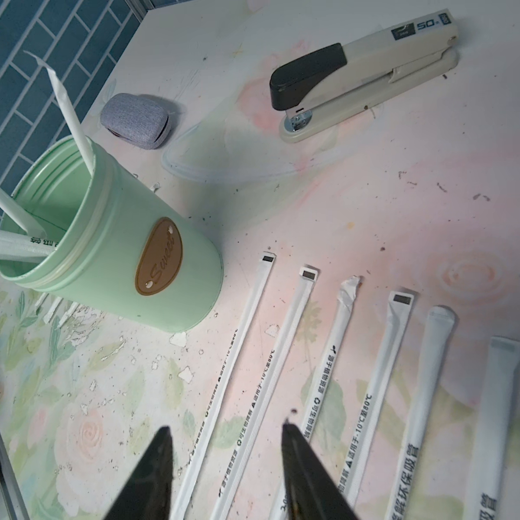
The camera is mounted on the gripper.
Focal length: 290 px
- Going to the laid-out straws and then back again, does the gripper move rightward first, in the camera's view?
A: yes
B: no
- A
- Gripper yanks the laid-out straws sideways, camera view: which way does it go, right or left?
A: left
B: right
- A
